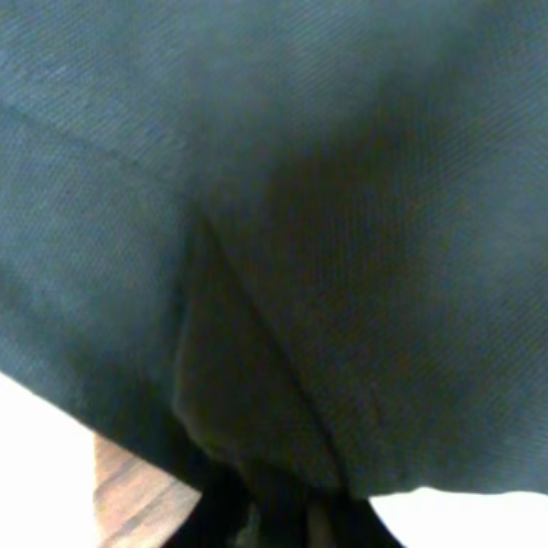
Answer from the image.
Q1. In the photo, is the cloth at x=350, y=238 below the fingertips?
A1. No.

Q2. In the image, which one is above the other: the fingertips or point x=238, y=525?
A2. The fingertips.

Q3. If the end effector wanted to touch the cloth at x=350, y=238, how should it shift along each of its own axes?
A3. Right 1.2 cm, up 4.1 cm, forward 0.8 cm.

